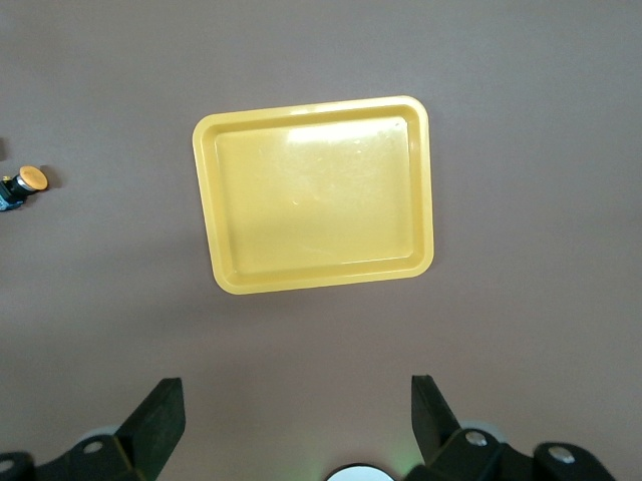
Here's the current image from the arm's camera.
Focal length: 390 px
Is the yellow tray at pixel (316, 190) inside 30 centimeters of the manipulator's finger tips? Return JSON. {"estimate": false}
